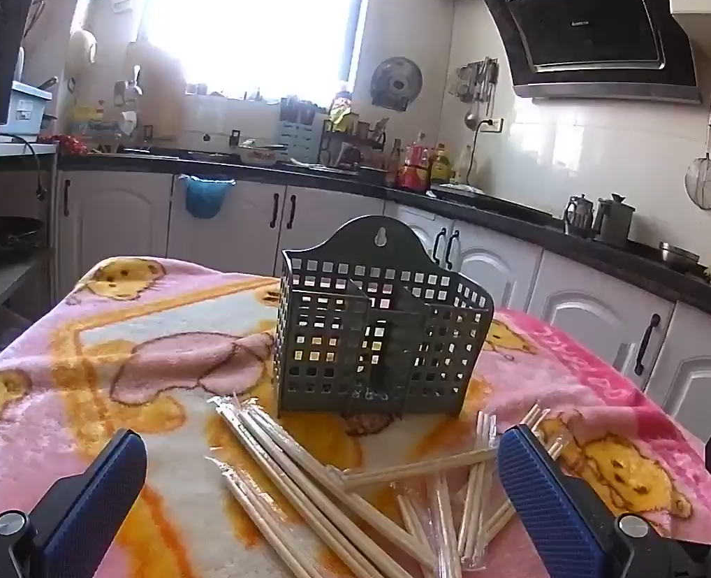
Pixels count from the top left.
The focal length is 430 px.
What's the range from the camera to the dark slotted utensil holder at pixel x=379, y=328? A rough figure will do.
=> It's about 0.4 meters away.
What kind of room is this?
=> It is a kitchen.
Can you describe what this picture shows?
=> A dark plastic holder with square holes stands on a colorful cloth, with thin wooden sticks in clear wrappers lying in front of it. Two blue and black gripper fingers reach in from the bottom corners. Behind are white cabinets with a dark countertop, bottles, a bright window and a black range hood.
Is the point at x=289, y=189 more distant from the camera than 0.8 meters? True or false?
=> True
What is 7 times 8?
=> 7 times 8 is 56.
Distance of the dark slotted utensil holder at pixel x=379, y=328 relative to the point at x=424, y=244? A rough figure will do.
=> Just about 1.2 meters.
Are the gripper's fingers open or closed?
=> They are open.
